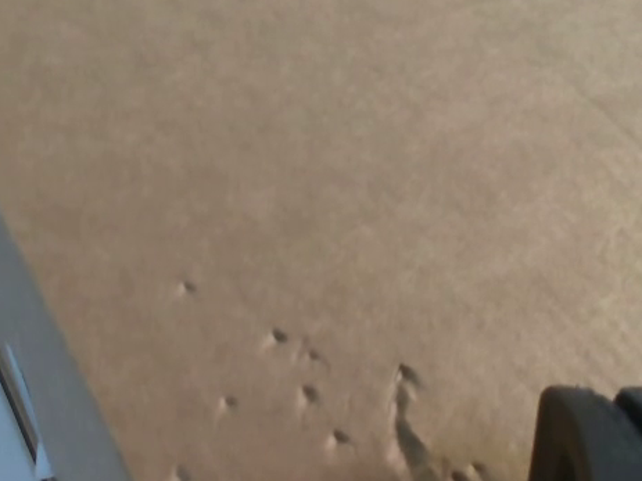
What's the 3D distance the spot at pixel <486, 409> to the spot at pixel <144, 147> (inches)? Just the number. 2.9
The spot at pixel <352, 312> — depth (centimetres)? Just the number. 13.5
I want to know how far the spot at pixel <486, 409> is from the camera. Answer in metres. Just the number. 0.127
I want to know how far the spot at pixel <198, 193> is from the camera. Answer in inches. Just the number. 5.7
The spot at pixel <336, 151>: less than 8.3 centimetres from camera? no
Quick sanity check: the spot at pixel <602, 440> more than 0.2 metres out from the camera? no
